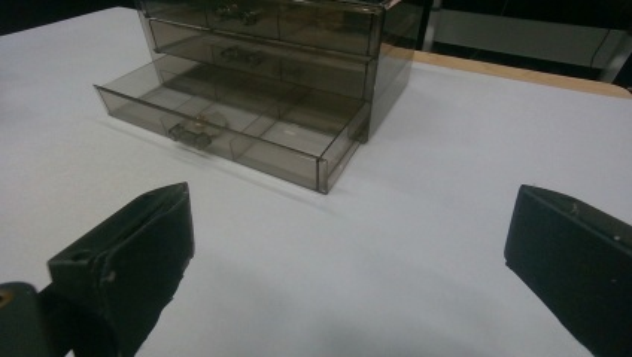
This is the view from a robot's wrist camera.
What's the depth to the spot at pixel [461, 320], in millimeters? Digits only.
158
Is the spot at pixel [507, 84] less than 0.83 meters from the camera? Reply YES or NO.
YES.
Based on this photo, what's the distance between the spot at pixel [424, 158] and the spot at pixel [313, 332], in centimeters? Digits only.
16.1
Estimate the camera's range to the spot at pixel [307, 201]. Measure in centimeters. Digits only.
21.9
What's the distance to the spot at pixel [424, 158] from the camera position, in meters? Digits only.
0.255
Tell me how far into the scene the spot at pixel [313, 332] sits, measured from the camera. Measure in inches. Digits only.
6.0
